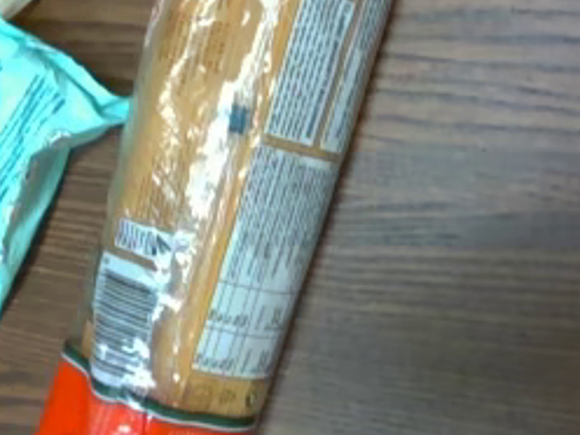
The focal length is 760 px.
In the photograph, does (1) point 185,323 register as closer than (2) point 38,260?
Yes

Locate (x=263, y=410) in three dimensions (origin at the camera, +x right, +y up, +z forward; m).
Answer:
(-0.011, -0.075, 0.299)

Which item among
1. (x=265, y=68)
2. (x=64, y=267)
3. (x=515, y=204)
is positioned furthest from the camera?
(x=64, y=267)

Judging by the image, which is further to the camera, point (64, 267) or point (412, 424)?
point (64, 267)

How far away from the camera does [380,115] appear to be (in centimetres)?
28.4

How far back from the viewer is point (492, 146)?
10.86 inches

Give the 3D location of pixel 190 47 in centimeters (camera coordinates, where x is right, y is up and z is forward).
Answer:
(-3.3, 5.6, 24.9)

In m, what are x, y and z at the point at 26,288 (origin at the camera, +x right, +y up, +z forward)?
(-0.116, -0.032, 0.322)

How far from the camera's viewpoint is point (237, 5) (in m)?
0.245

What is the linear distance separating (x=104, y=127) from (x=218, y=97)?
6.6 centimetres

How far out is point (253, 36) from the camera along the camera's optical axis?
0.246 metres

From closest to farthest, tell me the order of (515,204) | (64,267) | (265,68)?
1. (265,68)
2. (515,204)
3. (64,267)

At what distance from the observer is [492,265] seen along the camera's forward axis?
0.278m

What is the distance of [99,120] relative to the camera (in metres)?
0.287

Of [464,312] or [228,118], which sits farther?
[464,312]

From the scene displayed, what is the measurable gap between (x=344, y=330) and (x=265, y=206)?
0.209 ft

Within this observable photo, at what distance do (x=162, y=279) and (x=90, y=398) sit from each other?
53mm

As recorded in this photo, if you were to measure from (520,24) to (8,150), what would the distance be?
0.191 meters

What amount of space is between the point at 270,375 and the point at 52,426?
8.4cm

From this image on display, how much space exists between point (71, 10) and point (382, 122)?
0.138 meters

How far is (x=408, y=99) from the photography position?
282 millimetres

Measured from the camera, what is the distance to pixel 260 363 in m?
0.272

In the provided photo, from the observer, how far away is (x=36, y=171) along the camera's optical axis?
0.961ft
